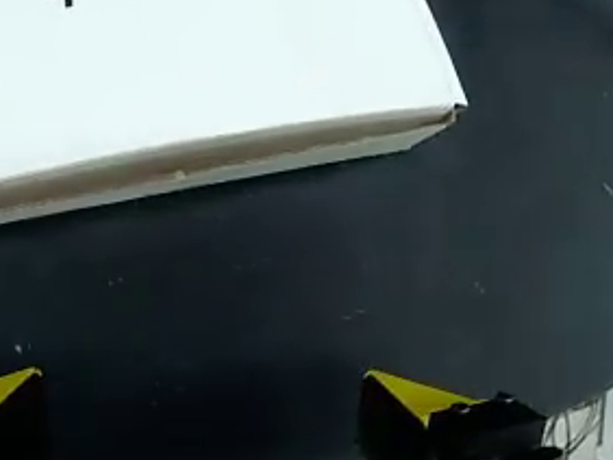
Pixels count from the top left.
Question: Where along the depth axis is the box seen at 138,9, counting from the camera (cm)? Reply in plain English.
Answer: 10.8 centimetres or so.

Question: How far does the camera sit from pixel 418,239 (cm)? Reply in plain English.
Answer: 16.7 centimetres.

Question: How much more distant from the viewpoint is pixel 329,168 than pixel 164,146 (cm)? Reply in plain English.
Answer: 5.5 centimetres, approximately.

Question: Of the two, pixel 527,37 and pixel 27,198, which is closest to the camera? Reply in plain English.
Answer: Closer: pixel 27,198

